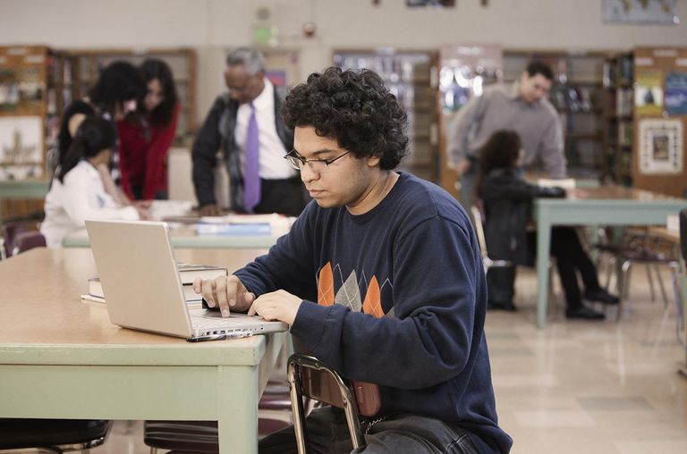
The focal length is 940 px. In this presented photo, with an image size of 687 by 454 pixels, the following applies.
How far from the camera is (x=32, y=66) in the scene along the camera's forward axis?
31.6ft

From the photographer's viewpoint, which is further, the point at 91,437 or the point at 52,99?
the point at 52,99

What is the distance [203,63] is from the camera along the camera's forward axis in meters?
9.99

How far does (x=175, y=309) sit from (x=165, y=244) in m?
0.15

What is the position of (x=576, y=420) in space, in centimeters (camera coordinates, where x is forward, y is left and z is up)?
(371, -92, -77)

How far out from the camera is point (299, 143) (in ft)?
6.00

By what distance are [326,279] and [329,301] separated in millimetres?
51

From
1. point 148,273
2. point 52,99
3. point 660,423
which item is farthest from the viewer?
point 52,99

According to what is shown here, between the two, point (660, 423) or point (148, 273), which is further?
point (660, 423)

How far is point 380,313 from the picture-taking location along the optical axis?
1784 millimetres

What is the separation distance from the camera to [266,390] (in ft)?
8.89

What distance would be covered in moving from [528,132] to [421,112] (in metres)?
3.69

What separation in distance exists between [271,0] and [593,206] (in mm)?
5626

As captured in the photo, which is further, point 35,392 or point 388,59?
point 388,59

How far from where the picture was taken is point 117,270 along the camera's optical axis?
5.57 feet

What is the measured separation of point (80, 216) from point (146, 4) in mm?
6488

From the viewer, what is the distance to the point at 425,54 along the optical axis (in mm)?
10156

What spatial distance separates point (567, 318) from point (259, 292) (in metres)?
4.21

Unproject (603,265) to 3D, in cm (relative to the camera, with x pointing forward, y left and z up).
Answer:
(830, -230, -34)

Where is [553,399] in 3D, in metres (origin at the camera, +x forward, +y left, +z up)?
(4.04, -0.90, -0.74)

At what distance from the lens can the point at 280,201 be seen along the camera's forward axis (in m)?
4.58

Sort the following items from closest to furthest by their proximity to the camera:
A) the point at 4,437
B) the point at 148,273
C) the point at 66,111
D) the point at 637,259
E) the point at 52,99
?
the point at 148,273, the point at 4,437, the point at 66,111, the point at 637,259, the point at 52,99

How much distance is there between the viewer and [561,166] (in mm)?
6633
